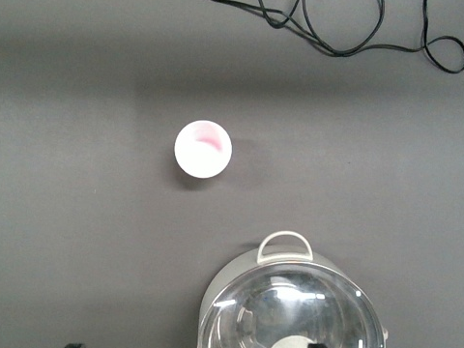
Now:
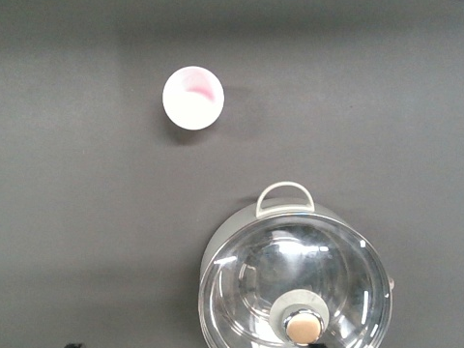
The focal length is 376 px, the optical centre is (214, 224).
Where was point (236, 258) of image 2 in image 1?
[235, 302]
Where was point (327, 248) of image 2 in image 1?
[323, 296]
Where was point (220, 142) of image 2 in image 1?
[225, 189]
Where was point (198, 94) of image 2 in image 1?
[207, 144]
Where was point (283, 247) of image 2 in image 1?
[281, 293]
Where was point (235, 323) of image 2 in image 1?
out of view
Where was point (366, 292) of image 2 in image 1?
[361, 341]
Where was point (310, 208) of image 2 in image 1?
[309, 257]
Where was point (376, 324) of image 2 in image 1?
out of view
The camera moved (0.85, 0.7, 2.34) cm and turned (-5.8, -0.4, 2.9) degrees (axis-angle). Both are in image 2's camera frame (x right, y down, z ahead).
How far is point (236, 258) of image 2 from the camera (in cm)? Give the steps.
Same point in image 1: (235, 302)
Lens distortion: small
Without the rotation = (235, 302) rotated by (5.8, 0.4, -2.9) degrees = (240, 262)
Shift in x = 240 - 236 = 4 px, too small to triangulate
Estimated depth ≈ 52.1 cm
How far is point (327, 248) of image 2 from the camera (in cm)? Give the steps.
Same point in image 1: (323, 296)
Lens distortion: small
Without the rotation = (323, 296) rotated by (5.8, 0.4, -2.9) degrees = (327, 252)
Shift in y = 252 - 248 = 4 px, too small to triangulate
Estimated depth ≈ 52.0 cm
